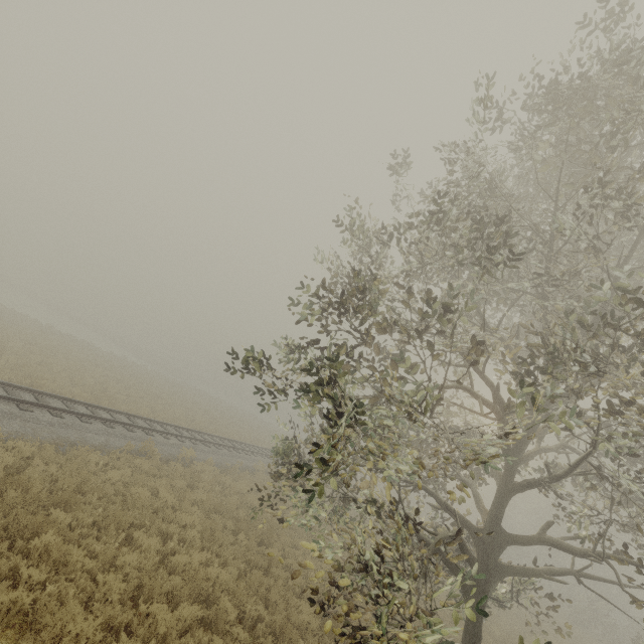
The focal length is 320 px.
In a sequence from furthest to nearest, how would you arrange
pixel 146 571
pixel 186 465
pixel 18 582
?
pixel 186 465
pixel 146 571
pixel 18 582

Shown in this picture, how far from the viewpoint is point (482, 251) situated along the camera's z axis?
6629 mm

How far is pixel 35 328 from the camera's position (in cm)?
2875

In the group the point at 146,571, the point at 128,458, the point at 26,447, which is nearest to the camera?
the point at 146,571

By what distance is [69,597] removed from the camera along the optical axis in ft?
18.9

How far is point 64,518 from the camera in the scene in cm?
759

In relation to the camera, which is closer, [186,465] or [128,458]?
[128,458]

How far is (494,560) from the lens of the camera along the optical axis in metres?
8.30

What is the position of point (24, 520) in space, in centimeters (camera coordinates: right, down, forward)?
(-601, 401, 650)

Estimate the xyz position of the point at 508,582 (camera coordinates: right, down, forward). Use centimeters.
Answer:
(643, 896, 1109)

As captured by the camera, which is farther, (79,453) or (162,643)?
(79,453)

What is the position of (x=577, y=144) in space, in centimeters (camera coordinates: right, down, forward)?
(591, -412, 746)

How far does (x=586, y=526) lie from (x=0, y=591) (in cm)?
1134

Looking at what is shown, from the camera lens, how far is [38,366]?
17797mm

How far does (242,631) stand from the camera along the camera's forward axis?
696 centimetres

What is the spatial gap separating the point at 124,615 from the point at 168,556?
2741mm

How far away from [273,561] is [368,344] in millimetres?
8372

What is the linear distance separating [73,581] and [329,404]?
608 centimetres

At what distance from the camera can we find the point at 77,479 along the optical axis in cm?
923

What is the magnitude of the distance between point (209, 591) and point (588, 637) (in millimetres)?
30689

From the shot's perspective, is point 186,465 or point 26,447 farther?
point 186,465
